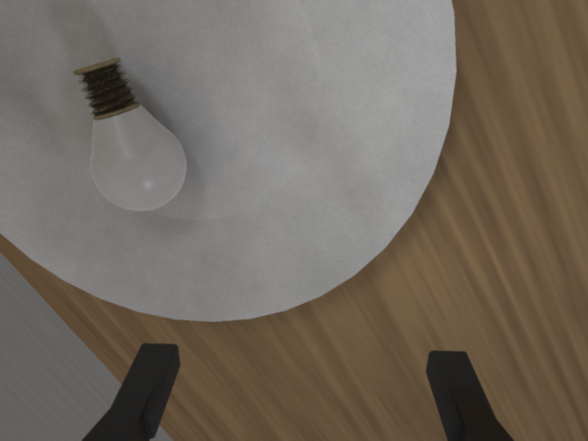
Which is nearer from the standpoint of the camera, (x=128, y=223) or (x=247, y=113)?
(x=247, y=113)

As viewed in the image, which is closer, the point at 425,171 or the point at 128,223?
the point at 425,171

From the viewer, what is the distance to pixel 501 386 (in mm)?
190

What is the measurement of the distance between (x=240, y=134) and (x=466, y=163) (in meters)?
0.073

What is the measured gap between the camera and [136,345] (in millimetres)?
204

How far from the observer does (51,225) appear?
0.164m

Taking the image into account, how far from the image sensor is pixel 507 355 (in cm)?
18.2

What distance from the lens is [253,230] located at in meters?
0.161

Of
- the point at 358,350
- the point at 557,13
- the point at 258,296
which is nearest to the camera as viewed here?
the point at 557,13

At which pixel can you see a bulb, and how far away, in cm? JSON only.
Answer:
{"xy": [129, 144], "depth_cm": 13.0}

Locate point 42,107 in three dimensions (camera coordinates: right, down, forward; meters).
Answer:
(-0.083, -0.037, 0.153)

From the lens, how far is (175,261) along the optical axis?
16.8 centimetres

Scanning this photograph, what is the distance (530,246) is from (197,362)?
0.142m

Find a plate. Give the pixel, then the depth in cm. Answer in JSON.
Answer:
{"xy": [255, 130], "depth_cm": 14.8}

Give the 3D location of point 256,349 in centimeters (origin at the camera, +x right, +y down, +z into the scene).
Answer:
(-1.6, 5.4, 19.7)

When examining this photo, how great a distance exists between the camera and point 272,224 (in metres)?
0.159

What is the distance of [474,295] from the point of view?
0.171 metres

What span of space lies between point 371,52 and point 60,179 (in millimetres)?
113

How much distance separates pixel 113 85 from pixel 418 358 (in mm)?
150
